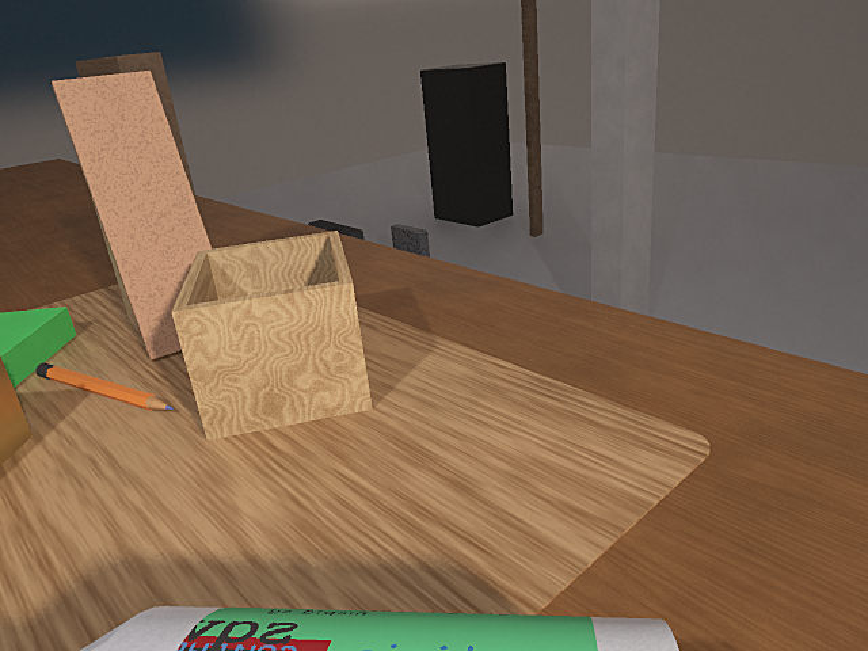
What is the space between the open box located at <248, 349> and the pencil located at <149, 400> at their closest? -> 2 cm
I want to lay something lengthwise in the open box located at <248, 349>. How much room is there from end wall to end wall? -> 9 cm
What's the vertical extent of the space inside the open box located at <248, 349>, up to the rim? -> 6 cm
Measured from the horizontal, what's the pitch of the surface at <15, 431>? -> 90°
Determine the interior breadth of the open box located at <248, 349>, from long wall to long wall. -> 7 cm
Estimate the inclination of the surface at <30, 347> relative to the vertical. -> 0°
